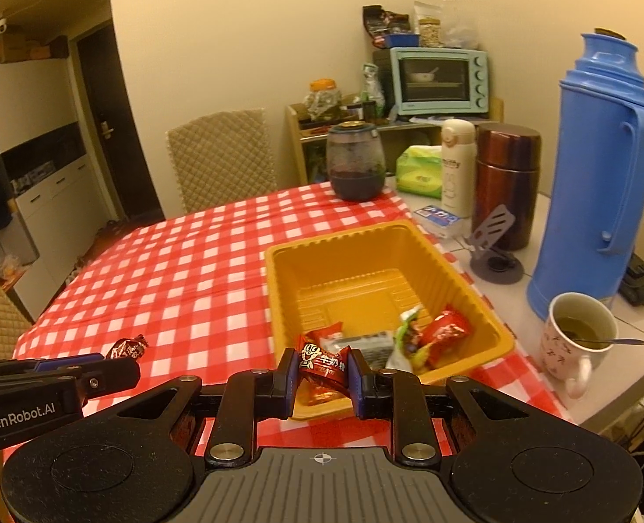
Has the red candy at 322,363 got more than 0.3 metres of space between it and the camera?
=> No
Distance from camera: which is greater, pixel 209,254 or pixel 308,159?
=> pixel 308,159
Estimate the camera's range to pixel 68,215. Measure in m.
=> 2.156
What's nearer the camera in this picture, pixel 574,117 or pixel 424,307?
=> pixel 574,117
Is the distance from the camera to pixel 425,26 smaller than the distance from the camera to pixel 255,208?
=> No
Give an estimate of the distance between the red candy at 322,363 and pixel 424,307. Measure in m.
=> 0.306
